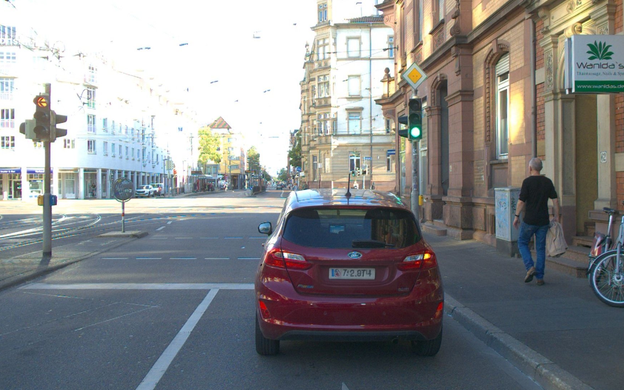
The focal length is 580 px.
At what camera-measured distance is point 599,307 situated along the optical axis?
264 inches

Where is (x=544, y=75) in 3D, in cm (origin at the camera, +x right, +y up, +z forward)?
(423, 207, 1043)

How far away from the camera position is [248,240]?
621 inches

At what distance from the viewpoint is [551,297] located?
7.43 metres

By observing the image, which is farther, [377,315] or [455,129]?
[455,129]

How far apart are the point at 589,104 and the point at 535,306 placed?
4555 millimetres

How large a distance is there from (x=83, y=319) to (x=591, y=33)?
8182 millimetres

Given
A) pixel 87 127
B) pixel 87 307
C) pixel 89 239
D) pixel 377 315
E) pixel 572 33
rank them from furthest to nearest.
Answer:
1. pixel 87 127
2. pixel 89 239
3. pixel 572 33
4. pixel 87 307
5. pixel 377 315

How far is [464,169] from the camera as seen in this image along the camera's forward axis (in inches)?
564

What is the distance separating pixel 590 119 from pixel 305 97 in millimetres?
68937

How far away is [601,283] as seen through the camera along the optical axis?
21.5 ft

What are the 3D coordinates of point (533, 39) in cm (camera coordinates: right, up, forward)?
(417, 278, 1078)

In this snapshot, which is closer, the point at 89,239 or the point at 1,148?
the point at 89,239

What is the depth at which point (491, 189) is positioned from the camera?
1335 centimetres

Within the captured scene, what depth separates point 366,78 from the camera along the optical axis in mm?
62132

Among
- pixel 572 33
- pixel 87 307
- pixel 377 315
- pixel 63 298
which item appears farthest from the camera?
pixel 572 33

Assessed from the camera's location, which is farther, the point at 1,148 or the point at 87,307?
the point at 1,148

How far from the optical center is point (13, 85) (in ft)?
204

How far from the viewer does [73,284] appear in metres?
8.90

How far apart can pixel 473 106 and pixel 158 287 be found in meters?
9.04

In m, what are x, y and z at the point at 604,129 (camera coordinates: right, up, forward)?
(4.30, 0.92, 8.42)

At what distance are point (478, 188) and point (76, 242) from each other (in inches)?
400

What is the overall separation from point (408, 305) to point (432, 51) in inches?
538
